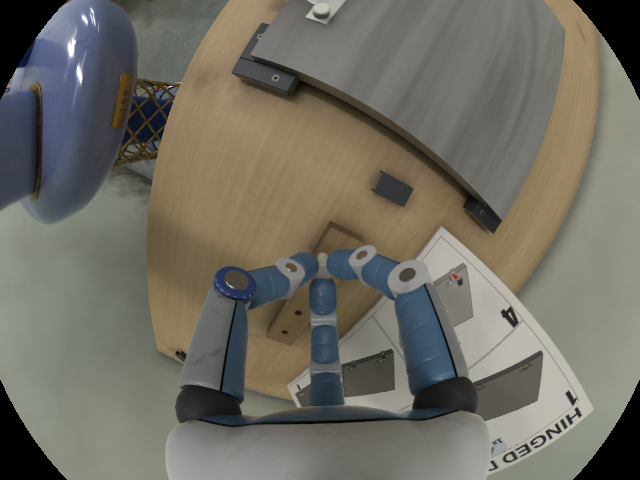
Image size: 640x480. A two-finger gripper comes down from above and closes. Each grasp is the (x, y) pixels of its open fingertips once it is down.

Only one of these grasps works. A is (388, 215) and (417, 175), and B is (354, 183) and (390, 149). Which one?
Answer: A

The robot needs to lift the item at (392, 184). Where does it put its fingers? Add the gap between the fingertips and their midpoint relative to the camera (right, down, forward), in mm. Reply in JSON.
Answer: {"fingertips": [[380, 206], [401, 168]], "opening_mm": 44, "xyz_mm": [70, -51, 194]}

